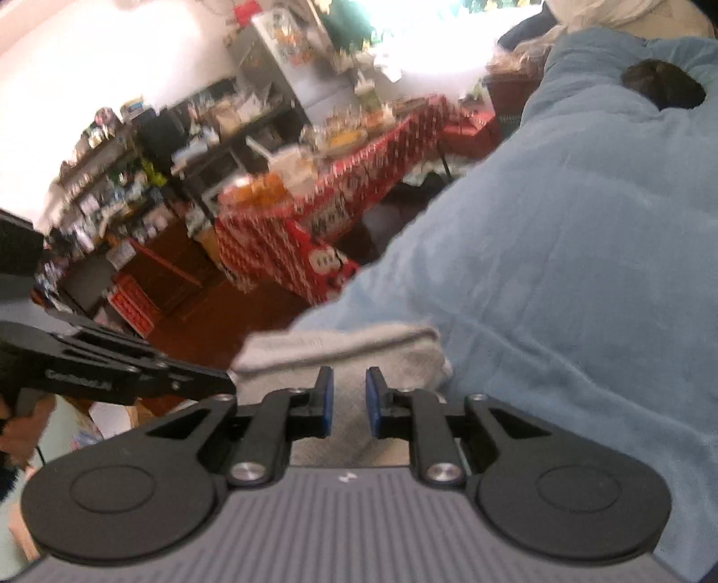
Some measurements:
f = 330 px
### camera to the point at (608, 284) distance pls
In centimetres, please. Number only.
21.0

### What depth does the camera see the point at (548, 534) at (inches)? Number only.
1.4

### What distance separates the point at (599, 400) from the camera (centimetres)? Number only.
16.0

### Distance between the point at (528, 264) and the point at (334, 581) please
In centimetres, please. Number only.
29.4

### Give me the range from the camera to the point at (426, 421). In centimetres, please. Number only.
7.8

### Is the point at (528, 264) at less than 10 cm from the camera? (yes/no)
no

